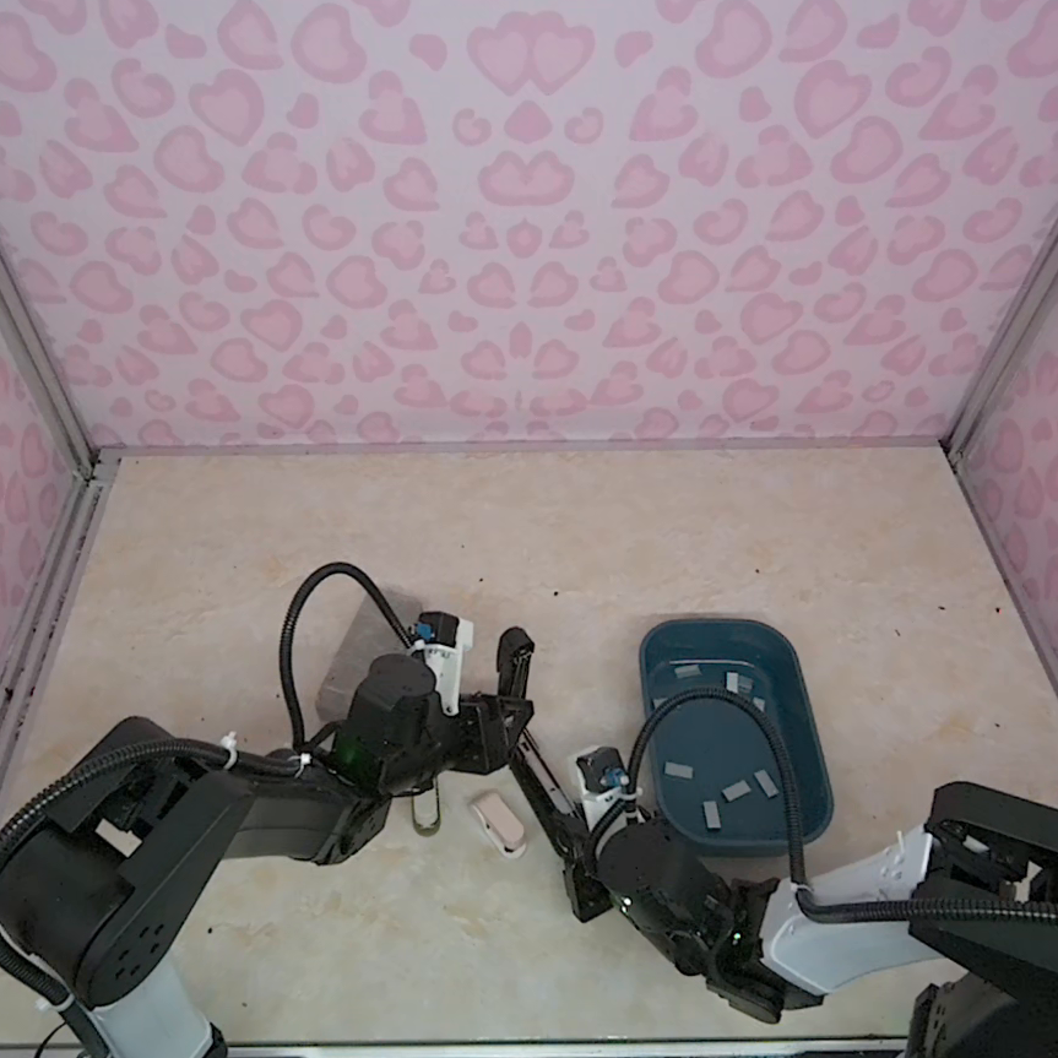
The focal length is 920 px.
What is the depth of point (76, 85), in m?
0.901
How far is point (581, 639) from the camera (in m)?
1.043
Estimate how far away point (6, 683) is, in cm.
106.5
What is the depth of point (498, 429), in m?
1.246
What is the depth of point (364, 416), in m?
1.229
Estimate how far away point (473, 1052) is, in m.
0.781
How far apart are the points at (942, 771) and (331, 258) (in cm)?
86.0
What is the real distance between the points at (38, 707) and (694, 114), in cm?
94.0
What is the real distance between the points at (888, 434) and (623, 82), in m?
0.639
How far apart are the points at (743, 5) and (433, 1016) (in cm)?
97.0
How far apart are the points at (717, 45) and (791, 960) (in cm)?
80.4
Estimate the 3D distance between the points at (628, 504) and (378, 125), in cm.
54.0
